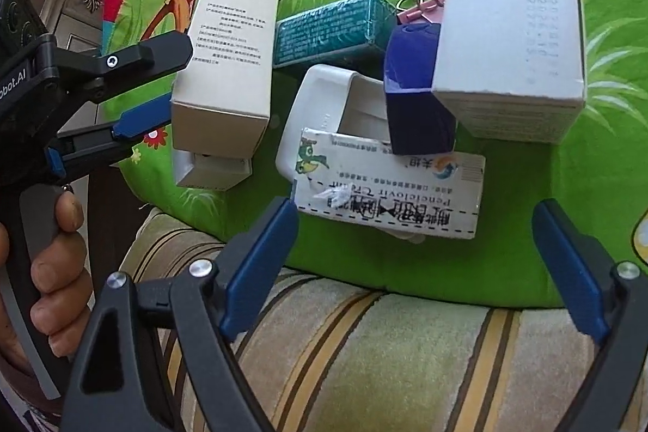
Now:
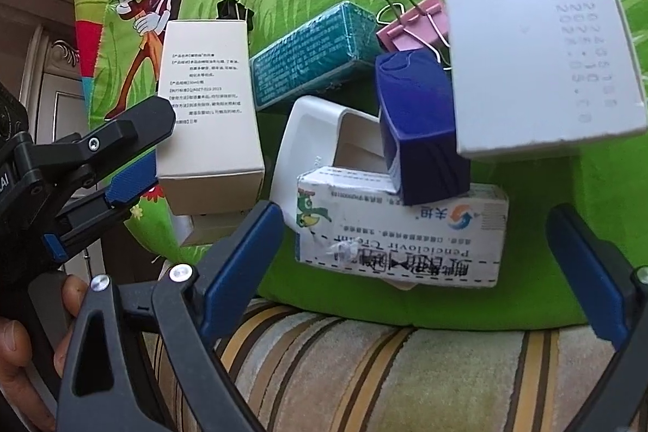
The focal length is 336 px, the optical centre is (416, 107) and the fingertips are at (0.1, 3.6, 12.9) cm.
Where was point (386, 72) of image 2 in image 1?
[395, 40]
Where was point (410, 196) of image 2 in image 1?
[401, 146]
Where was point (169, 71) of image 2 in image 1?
[202, 16]
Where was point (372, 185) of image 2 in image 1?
[370, 139]
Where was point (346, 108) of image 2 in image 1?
[355, 72]
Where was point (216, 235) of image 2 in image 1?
[214, 180]
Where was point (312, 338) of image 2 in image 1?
[289, 288]
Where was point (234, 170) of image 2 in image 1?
[243, 112]
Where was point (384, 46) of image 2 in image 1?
[400, 23]
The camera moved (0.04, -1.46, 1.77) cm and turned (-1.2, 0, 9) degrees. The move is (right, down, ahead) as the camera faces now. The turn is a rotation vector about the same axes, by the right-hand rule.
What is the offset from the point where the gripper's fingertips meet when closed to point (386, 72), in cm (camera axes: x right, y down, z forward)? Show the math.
Same point in image 1: (395, 40)
Lens distortion: small
Without the rotation = (395, 40) rotated by (1.2, 0, -9) degrees = (384, 37)
Disparity in y = 37 - 72 = -35 px
Pixels from centre = 37 - 107 = -70 px
Depth = (focal length * move down - pixels from centre * move ahead) / disparity = (336 * (-1.46) - (-70) * 1.77) / (-35) = (-490.56 - (-123.9)) / (-35) = -366.66 / (-35) = 10.5 cm
Right of the camera = (x - centre x) * depth / focal length = (386 - 416) * 10.5 / 336 = -0.9 cm
Down from the camera = (y - centre y) * depth / focal length = (72 - 107) * 10.5 / 336 = -1.1 cm
Offset = (right, down, depth) - fingertips = (-0.9, -1.1, 10.5) - (0.1, 3.6, 12.9) = (-1.0, -4.7, -2.4) cm
If I closed now, would that point be between the fingertips? no
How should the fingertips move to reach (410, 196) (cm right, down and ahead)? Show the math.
Same point in image 1: (401, 146)
Lens distortion: small
Without the rotation = (401, 146) rotated by (1.2, 0, -9) degrees = (407, 141)
Disparity in y = 141 - 196 = -55 px
Pixels from centre = 141 - 107 = 34 px
Depth = (focal length * move down - pixels from centre * move ahead) / disparity = (336 * (-1.46) - 34 * 1.77) / (-55) = (-490.56 - 60.18) / (-55) = -550.74 / (-55) = 10.0 cm
Right of the camera = (x - centre x) * depth / focal length = (410 - 416) * 10.0 / 336 = -0.2 cm
Down from the camera = (y - centre y) * depth / focal length = (196 - 107) * 10.0 / 336 = 2.6 cm
Offset = (right, down, depth) - fingertips = (-0.2, 2.6, 10.0) - (0.1, 3.6, 12.9) = (-0.3, -1.0, -2.9) cm
If I closed now, would that point be between the fingertips? maybe
